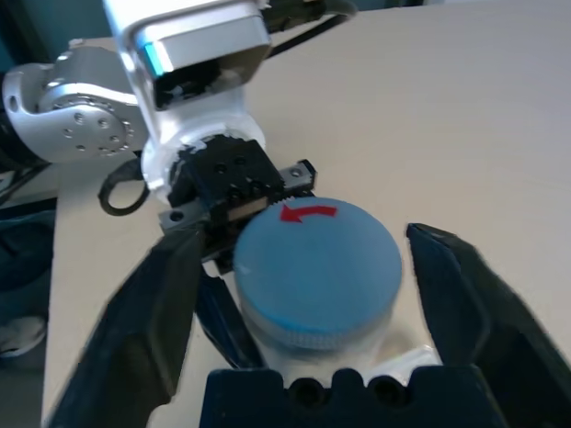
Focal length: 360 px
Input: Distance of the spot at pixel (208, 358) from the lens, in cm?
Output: 26.1 cm
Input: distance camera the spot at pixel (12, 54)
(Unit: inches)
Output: 44.0 in
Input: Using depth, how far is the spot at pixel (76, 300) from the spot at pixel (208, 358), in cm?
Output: 11.9 cm
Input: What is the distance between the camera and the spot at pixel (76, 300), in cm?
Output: 28.6 cm
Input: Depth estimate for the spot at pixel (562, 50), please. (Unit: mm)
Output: 646 mm
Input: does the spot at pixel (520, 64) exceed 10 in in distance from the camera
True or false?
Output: true
